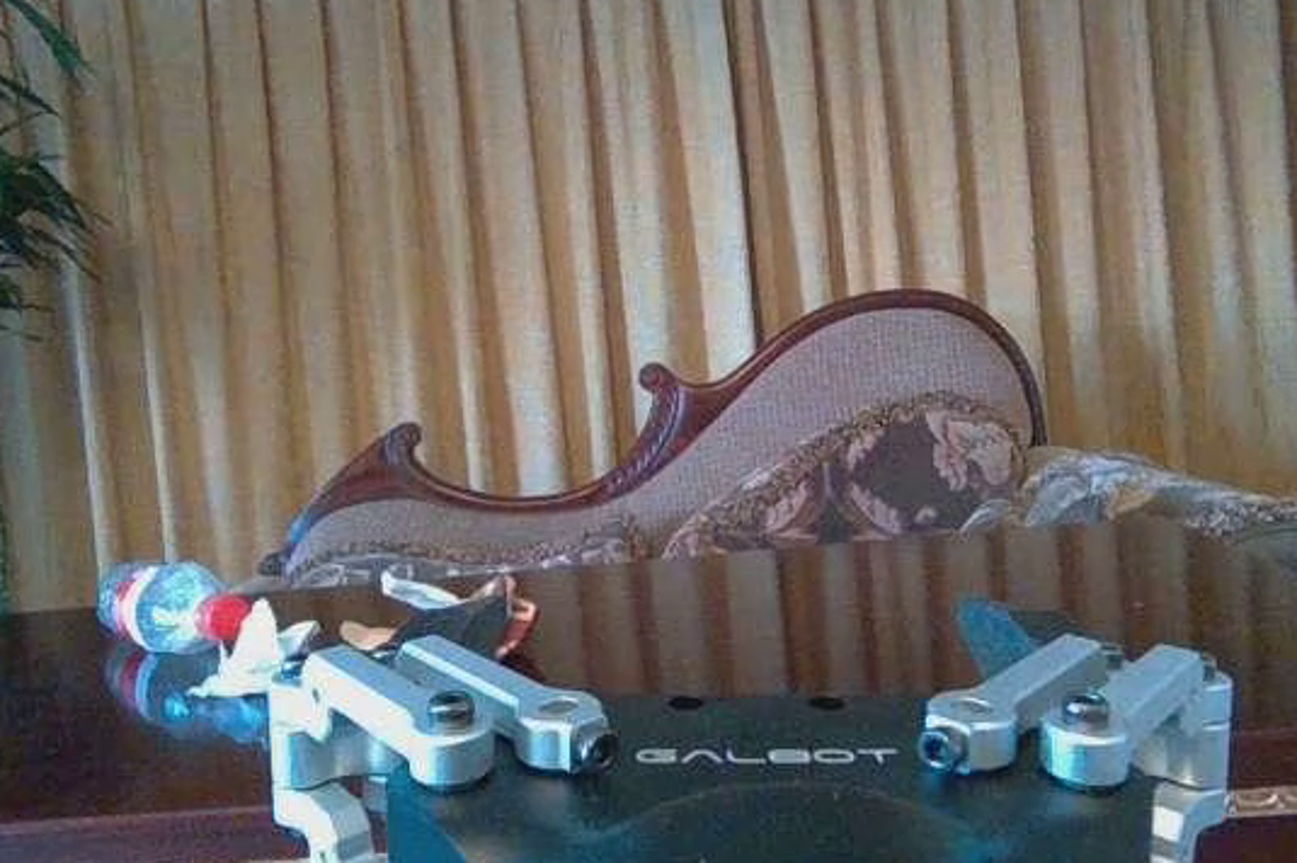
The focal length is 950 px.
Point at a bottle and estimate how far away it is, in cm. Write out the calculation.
Pixel: (168, 607)
Edges: (173, 563), (173, 653)
Span in pixels = 653 - 563 = 90 px
True span ≈ 6.7 cm
Depth = focal length * true span / span in pixels = 950 * 6.7 / 90 = 70.7 cm
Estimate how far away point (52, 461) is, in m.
2.615
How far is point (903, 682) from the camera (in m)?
0.519
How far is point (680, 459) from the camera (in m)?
2.040
